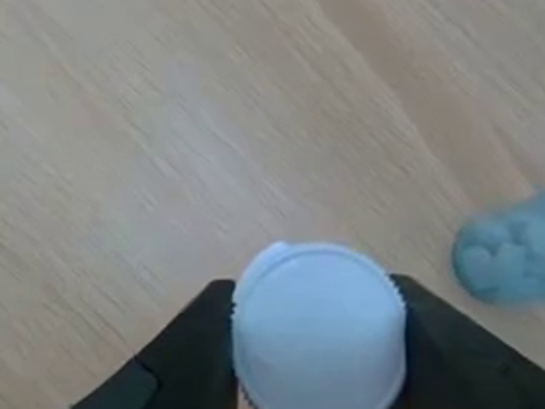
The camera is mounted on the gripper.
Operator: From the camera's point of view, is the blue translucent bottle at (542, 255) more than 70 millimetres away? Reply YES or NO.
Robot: YES.
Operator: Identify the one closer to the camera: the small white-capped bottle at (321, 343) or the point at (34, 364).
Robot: The small white-capped bottle at (321, 343).
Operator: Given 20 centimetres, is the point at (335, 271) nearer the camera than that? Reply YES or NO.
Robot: YES.
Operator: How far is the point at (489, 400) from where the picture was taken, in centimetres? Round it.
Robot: 7 centimetres.
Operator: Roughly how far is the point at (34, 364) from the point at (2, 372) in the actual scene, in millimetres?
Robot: 7 millimetres.
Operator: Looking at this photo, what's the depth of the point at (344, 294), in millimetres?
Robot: 97 millimetres.
